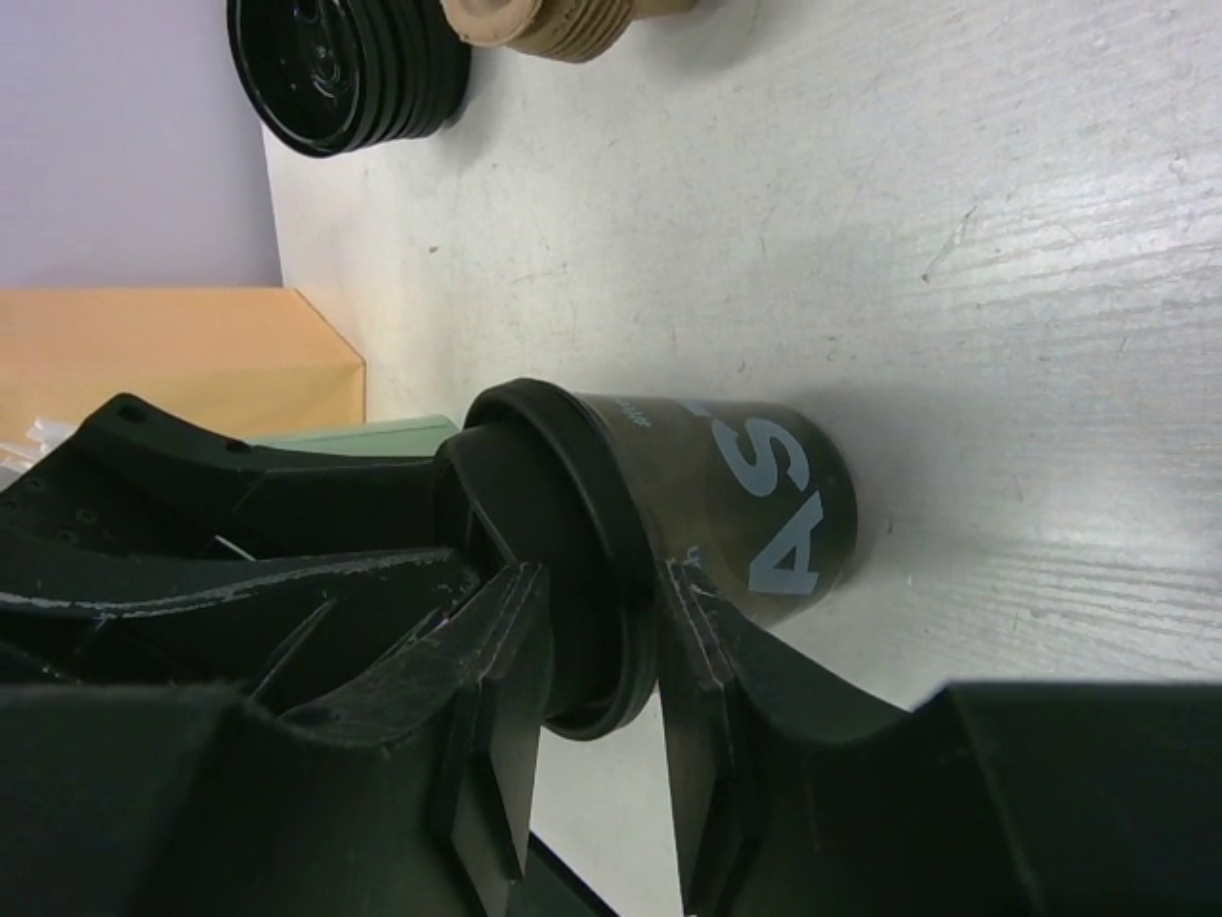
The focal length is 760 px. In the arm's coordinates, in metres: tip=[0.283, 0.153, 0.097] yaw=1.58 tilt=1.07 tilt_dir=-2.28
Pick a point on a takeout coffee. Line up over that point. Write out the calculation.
Takeout coffee: pixel (749, 501)
Spot straight below the gripper: (615, 544)
Error right in the picture ≈ -0.004 m
Error up in the picture ≈ 0.000 m
Picture right, in the arm's axes = (cos(yaw), sin(yaw)) = (cos(1.58), sin(1.58)) = (-0.009, 1.000)
Picture up, in the arm's axes = (-sin(yaw), cos(yaw)) = (-1.000, -0.009)
Move = error right × picture right + error up × picture up = -0.004 × (-0.009, 1.000) + 0.000 × (-1.000, -0.009) = (0.000, -0.004) m
Goal = tip + move = (0.283, 0.153) + (0.000, -0.004) = (0.283, 0.149) m
Distance to move = √(0.000² + (-0.004)²) = 0.004 m
Lined up already (within 0.02 m)? 0.004 < 0.02, so yes
